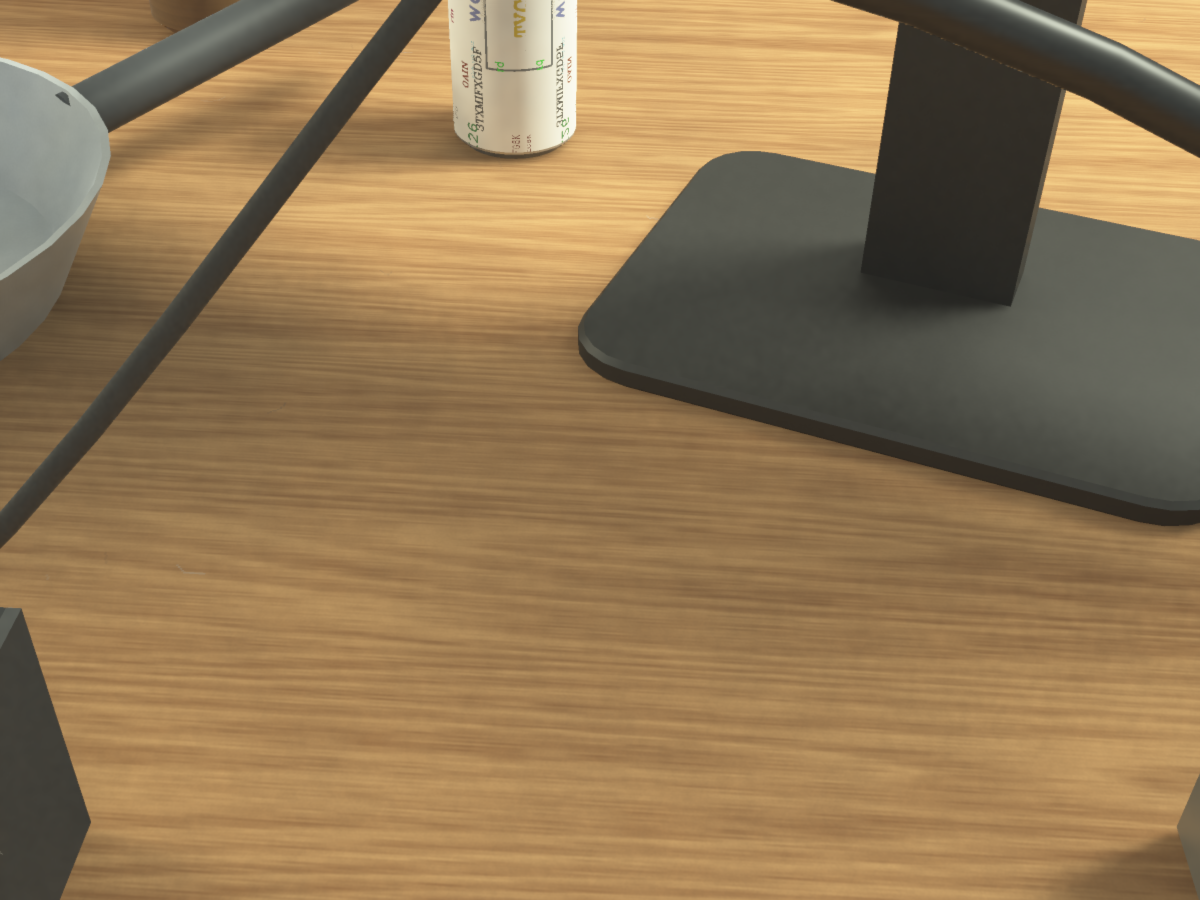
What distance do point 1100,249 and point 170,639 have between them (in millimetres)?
365

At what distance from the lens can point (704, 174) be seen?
0.59m

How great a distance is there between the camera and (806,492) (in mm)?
447

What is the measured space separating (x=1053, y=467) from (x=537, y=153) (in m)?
0.27

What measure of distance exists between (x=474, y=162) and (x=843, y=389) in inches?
8.59

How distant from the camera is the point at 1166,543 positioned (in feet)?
1.42

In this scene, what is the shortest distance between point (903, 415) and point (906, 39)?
0.406 ft

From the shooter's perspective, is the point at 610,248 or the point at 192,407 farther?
the point at 610,248

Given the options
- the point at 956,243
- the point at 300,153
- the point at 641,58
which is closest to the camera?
the point at 300,153

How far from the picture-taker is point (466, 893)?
333 millimetres

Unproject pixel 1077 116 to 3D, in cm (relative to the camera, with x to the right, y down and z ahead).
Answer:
(21.8, -15.2, 65.8)

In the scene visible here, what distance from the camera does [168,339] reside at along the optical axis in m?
0.21

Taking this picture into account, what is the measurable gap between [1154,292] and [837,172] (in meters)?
0.14

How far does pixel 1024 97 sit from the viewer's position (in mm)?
468

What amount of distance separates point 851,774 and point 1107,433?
16.1cm

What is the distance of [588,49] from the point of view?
70.6 centimetres

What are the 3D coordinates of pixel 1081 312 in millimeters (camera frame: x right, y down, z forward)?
(171, -49, 512)

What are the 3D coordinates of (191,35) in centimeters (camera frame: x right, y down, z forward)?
(-16.4, -16.6, 57.8)

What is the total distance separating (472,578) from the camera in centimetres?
41.5

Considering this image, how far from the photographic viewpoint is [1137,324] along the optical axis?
0.51 meters

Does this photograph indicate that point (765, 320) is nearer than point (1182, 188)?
Yes

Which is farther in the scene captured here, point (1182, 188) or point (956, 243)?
point (1182, 188)

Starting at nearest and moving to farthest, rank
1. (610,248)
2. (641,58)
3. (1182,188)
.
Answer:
(610,248) → (1182,188) → (641,58)
